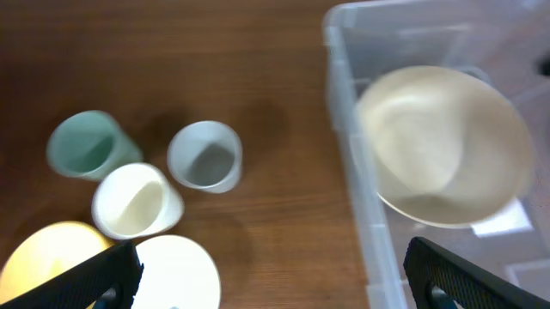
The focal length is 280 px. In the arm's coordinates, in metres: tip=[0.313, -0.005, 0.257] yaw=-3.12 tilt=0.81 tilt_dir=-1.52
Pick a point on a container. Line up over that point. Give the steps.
Container: pixel (482, 37)
Where the gripper would land: (279, 257)
Offset right in the image ≈ 0.261 m
Offset up in the image ≈ 0.267 m
Image right, in the arm's axes = (cos(yaw), sin(yaw)) = (cos(-3.12), sin(-3.12)) = (-1.000, -0.022)
Image up, in the arm's axes = (-sin(yaw), cos(yaw)) = (0.022, -1.000)
Move = offset right × image right + offset up × image up = 0.261 × (-1.000, -0.022) + 0.267 × (0.022, -1.000) = (-0.255, -0.273) m
New position = tip + move = (0.313, -0.005) + (-0.255, -0.273) = (0.058, -0.278) m
Length of the move = √((-0.255)² + (-0.273)²) = 0.374 m
Lined up before the move (within 0.02 m)? 0.374 ≥ 0.02, so no
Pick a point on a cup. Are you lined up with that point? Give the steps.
Cup: pixel (90, 146)
Where the gripper would land: (279, 257)
Offset right in the image ≈ -0.247 m
Offset up in the image ≈ 0.133 m
Image right, in the arm's axes = (cos(yaw), sin(yaw)) = (cos(-3.12), sin(-3.12)) = (-1.000, -0.022)
Image up, in the arm's axes = (-sin(yaw), cos(yaw)) = (0.022, -1.000)
Move = offset right × image right + offset up × image up = -0.247 × (-1.000, -0.022) + 0.133 × (0.022, -1.000) = (0.250, -0.128) m
New position = tip + move = (0.313, -0.005) + (0.250, -0.128) = (0.563, -0.133) m
Length of the move = √(0.250² + (-0.128)²) = 0.281 m
Lined up (within 0.02 m)? 0.281 ≥ 0.02, so no
